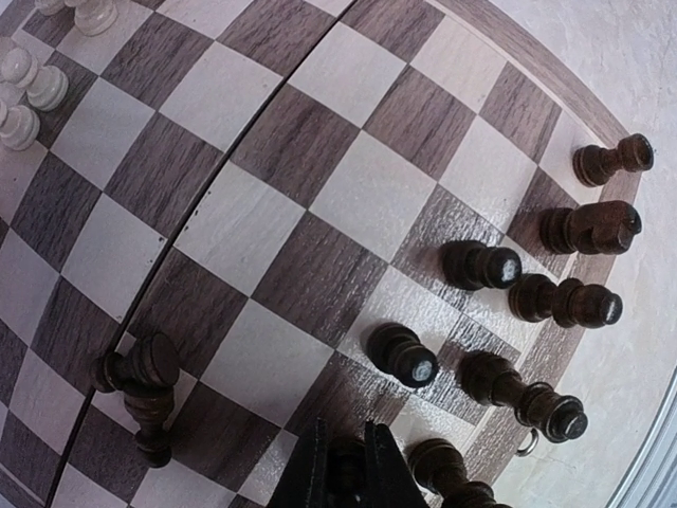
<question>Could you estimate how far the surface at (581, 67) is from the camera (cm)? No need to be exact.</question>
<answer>The camera is 16cm from the surface at (581, 67).</answer>
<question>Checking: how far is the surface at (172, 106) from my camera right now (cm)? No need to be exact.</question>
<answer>Its depth is about 10cm.</answer>
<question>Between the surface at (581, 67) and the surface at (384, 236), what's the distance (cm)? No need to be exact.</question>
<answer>Somewhere around 16cm.</answer>
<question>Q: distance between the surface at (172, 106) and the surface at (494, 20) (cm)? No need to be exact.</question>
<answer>12cm or so.</answer>
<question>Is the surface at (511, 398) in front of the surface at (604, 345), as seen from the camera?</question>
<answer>Yep.</answer>
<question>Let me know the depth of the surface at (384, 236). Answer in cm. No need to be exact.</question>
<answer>Approximately 11cm.</answer>
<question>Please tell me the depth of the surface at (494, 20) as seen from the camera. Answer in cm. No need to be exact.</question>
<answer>Somewhere near 12cm.</answer>
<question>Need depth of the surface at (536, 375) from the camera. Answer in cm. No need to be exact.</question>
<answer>Close to 12cm.</answer>
